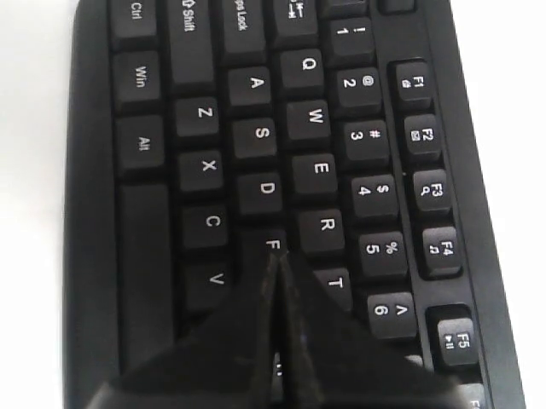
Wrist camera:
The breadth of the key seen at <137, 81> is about 1.6 cm.
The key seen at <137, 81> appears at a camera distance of 14.5 cm.
